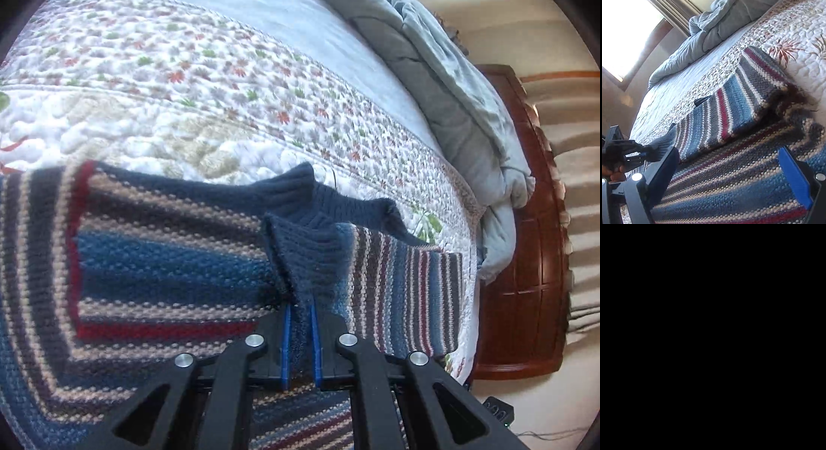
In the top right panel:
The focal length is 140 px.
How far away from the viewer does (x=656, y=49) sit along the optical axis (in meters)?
1.78

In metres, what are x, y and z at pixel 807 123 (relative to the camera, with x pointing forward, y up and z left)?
(0.123, -0.012, -0.096)

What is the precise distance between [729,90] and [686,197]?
0.22 meters

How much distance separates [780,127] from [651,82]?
5.027 feet

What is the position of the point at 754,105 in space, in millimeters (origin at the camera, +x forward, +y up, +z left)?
(180, 9, -53)

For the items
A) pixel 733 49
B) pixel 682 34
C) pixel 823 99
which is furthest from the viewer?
pixel 682 34

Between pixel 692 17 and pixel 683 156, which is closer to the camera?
pixel 683 156

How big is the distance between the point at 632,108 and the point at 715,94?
2449mm

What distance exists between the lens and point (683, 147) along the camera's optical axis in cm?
29.3

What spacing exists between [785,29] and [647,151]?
486mm

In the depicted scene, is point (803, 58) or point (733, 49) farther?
point (733, 49)

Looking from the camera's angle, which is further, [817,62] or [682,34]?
[682,34]

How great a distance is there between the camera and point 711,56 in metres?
0.67

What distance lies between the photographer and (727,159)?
19.2cm

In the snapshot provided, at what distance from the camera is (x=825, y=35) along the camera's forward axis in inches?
6.86

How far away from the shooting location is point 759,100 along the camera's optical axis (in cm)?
17.4

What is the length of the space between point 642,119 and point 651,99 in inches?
9.45

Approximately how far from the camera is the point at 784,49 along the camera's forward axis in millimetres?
252

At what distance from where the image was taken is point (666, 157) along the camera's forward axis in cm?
9.9

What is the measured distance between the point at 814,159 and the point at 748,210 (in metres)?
0.09

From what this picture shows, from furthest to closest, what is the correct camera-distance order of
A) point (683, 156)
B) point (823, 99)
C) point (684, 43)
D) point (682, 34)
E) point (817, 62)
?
point (682, 34)
point (684, 43)
point (683, 156)
point (817, 62)
point (823, 99)

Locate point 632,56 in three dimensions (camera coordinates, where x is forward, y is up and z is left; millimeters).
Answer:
(1814, 833, 1284)

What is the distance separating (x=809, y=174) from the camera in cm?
6.6
